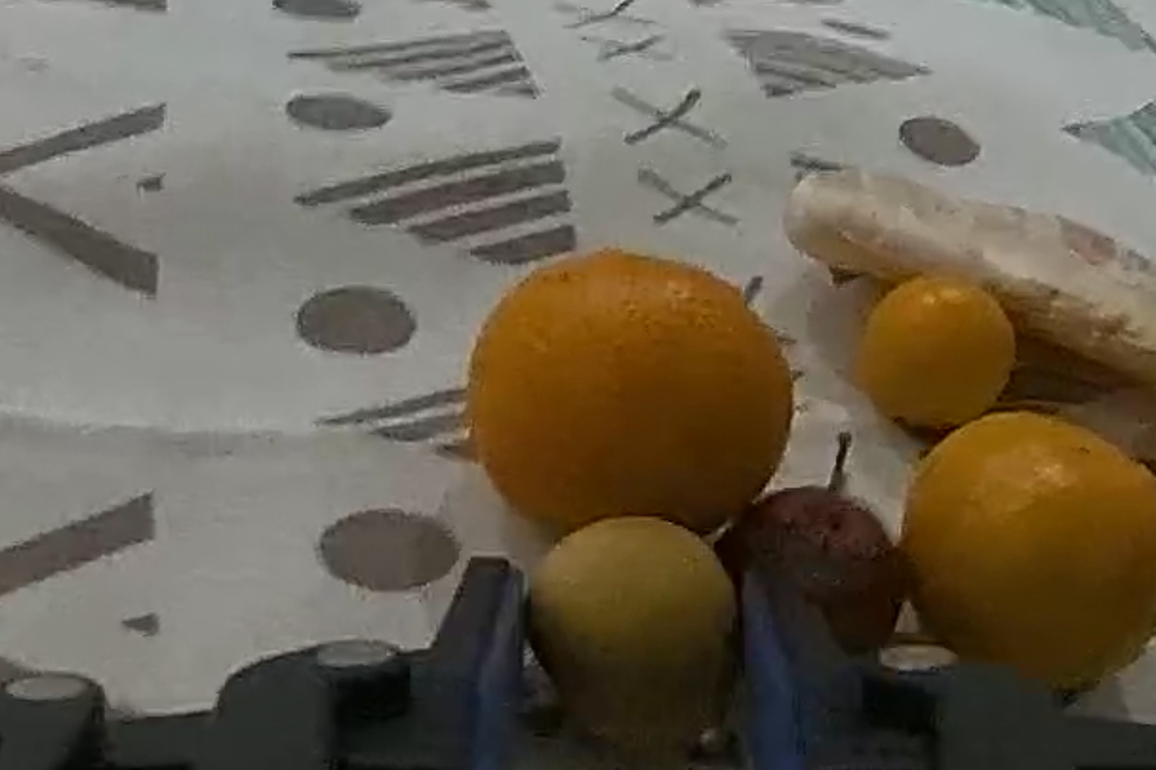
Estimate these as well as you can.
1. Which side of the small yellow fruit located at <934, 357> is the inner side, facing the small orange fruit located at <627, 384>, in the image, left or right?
left
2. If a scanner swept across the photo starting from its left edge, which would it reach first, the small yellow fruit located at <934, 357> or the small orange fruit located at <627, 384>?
the small orange fruit
